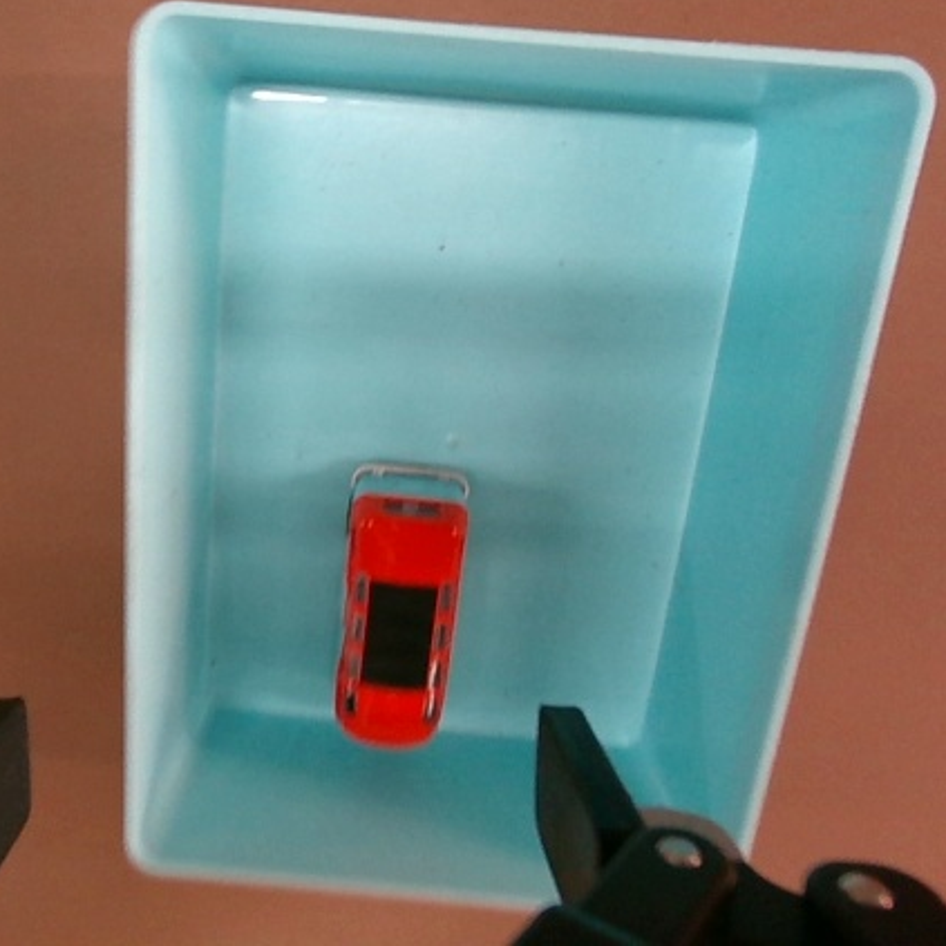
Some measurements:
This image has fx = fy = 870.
- Estimate the distance from the camera to the bus at (403, 631). (in centimeters) Answer in a sentence.
- I'd estimate 35.5 cm.
- What depth would a depth sensor at the camera report for the box at (159, 434)? (in centimeters) Tell me briefly.
- Depth: 31.7 cm.
- How wide does the box at (159, 434) measure? (in centimeters) Answer in a sentence.
- It measures about 24.2 cm.
